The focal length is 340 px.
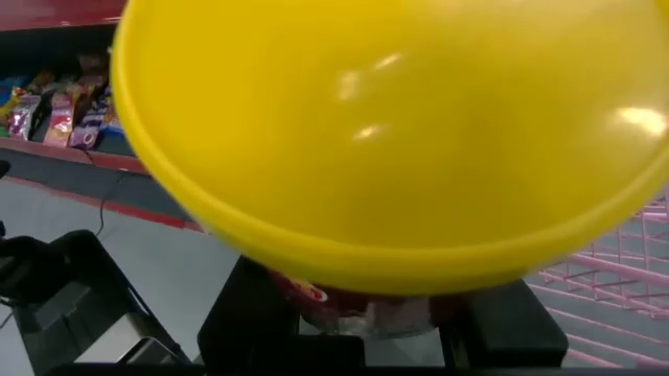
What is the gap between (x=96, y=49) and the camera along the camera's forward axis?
1.007m

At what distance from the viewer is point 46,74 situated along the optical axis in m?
1.137

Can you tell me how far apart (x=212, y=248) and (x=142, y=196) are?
0.354m

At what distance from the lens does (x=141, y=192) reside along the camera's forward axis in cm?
130.6

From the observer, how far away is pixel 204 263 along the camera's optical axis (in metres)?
1.192

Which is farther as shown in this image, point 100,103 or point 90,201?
point 90,201

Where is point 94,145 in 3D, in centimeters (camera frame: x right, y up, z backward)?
(-60.5, 11.1, -86.6)

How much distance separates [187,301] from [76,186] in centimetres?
78.6

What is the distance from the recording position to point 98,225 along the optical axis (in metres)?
1.386

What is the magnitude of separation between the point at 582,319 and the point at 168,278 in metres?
1.241

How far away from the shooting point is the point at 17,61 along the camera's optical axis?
48.36 inches

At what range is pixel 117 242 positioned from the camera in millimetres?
1333

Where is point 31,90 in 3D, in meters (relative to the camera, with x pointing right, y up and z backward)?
(-0.978, 0.323, -1.110)

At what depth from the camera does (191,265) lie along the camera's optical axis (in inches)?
47.25

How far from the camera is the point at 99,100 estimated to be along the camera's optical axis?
937 mm

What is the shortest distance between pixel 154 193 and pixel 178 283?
0.351 metres

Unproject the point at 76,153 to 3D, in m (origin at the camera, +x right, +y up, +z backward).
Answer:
(-0.682, 0.097, -0.908)

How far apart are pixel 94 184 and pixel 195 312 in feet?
2.477

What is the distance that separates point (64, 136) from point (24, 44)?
0.490 m
